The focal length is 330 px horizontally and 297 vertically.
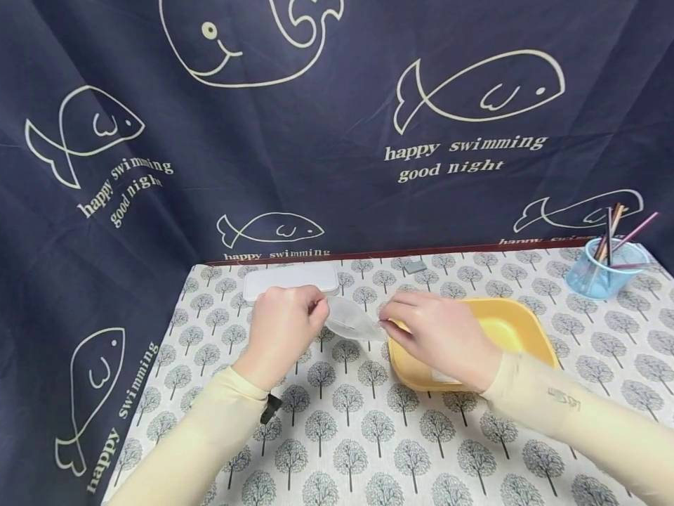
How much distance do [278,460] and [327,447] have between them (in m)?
0.07

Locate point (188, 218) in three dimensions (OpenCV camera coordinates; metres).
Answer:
(-0.321, -0.082, 0.692)

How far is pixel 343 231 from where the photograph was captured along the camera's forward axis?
706mm

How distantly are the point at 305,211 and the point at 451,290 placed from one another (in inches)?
13.51

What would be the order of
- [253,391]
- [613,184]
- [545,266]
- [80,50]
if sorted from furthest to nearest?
1. [545,266]
2. [613,184]
3. [80,50]
4. [253,391]

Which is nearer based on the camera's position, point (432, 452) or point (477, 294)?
point (432, 452)

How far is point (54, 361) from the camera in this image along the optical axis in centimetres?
43.7

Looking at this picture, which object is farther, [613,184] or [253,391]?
[613,184]

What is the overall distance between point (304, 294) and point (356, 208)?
1.029 feet

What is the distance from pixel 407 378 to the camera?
54.7 centimetres

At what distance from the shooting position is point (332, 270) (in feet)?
2.42

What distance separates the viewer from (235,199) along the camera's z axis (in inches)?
25.41

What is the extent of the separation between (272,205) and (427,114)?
0.33 meters

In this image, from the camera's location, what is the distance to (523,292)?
0.67m

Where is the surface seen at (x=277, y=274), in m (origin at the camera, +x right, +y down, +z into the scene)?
(-0.136, 0.054, 0.740)

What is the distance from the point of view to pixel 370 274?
2.389ft

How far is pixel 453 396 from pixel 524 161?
45.1cm

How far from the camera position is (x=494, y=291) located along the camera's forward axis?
2.203ft

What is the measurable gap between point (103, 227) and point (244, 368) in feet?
1.27

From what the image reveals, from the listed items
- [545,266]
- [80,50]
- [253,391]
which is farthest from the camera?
[545,266]

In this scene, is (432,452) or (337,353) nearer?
(432,452)

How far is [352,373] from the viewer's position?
0.57 m

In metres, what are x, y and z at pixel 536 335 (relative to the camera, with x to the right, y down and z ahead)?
(0.307, 0.142, 0.528)
